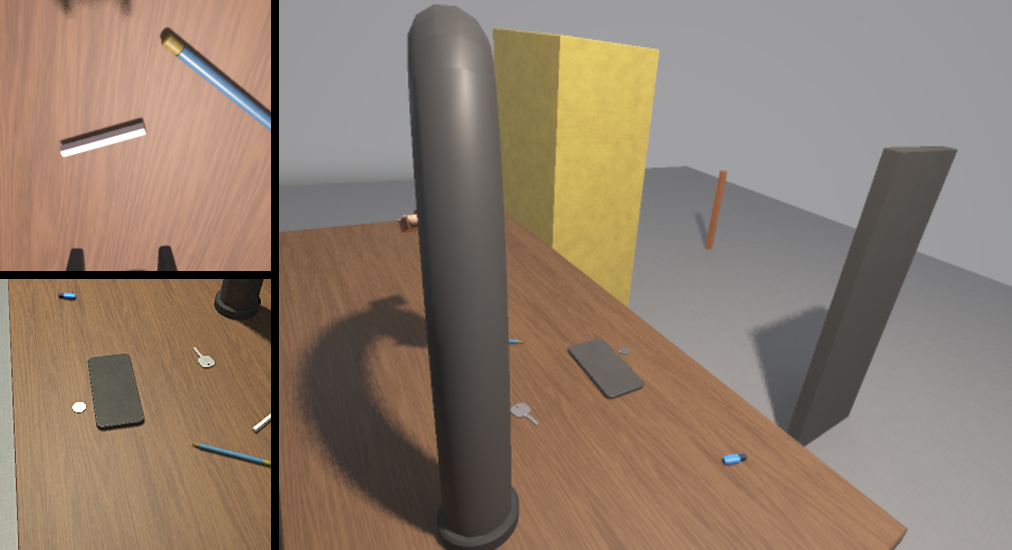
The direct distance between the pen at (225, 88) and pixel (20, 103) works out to 4.9 inches.
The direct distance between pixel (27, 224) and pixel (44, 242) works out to 0.9 inches.
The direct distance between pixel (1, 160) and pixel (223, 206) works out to 6.4 inches.
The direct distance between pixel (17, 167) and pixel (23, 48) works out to 3.5 inches.
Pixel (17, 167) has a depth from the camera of 10.1 inches.
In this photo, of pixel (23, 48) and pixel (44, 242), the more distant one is pixel (44, 242).
